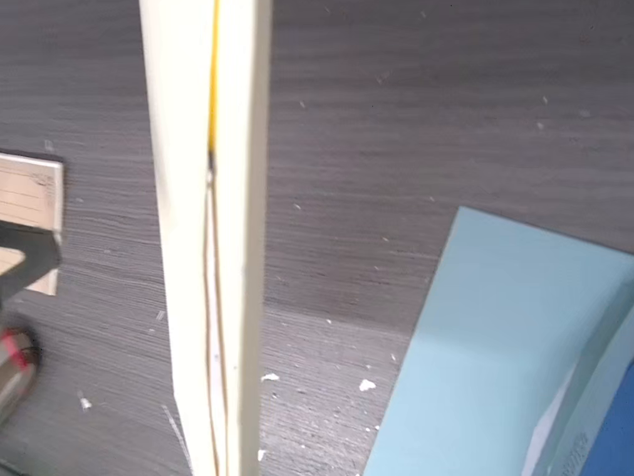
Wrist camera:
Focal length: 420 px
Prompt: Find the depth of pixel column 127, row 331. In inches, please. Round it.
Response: 15 inches

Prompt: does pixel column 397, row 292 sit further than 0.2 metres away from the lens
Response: Yes

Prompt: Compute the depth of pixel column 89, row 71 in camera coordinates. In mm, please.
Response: 390 millimetres

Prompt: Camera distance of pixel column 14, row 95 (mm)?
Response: 419 millimetres

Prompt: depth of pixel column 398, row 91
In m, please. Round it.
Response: 0.30 metres

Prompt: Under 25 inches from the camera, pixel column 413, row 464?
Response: Yes

